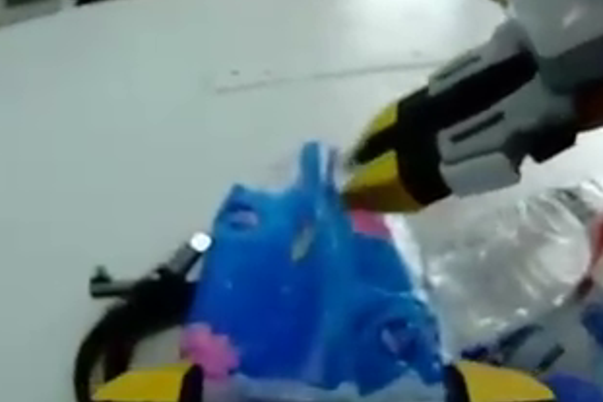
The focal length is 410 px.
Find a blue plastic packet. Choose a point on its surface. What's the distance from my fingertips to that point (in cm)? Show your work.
Where the fingertips would meet: pixel (313, 353), depth ≈ 12.4 cm
Blue plastic packet: pixel (311, 319), depth ≈ 14.2 cm
Ahead = object depth − fingertip depth = 14.2 − 12.4 = 1.8 cm
Right of the fingertips ≈ -0.1 cm
Down from the fingertips ≈ -0.6 cm
Distance = √(ahead² + right² + down²) = √(1.8² + (-0.1)² + (-0.6)²) = 1.9 cm
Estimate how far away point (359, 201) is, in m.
0.218
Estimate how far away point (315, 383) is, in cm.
11.7
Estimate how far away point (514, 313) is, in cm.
17.9
